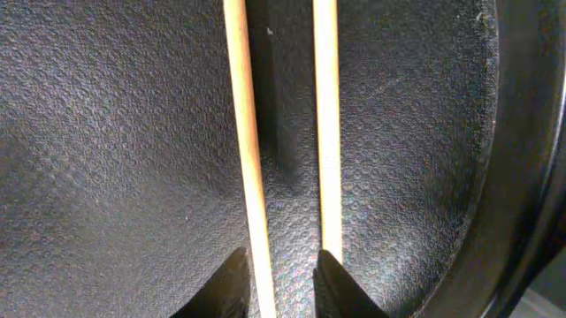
Range to the thin wooden chopsticks located at (242,132)? The camera's distance to the thin wooden chopsticks located at (242,132) comes out to 99 millimetres.
How far away does pixel (563,156) sit from the point where this was shot? Measured from the camera, pixel (563,156) is 98 millimetres away.
Let me know the depth of pixel (145,180). The camera sees pixel (145,180) at a depth of 106 millimetres.
What's the 3D distance pixel (378,41) to the thin wooden chopsticks located at (242,132)? Measured in 3D, the distance from pixel (378,41) to the thin wooden chopsticks located at (242,132) is 56 millimetres.
What is the depth value of pixel (378,41)? Seen from the camera, pixel (378,41) lies at a depth of 97 millimetres.
Tell me the distance from the viewpoint to pixel (524,21). Pixel (524,21) lies at roughly 94 millimetres from the camera.
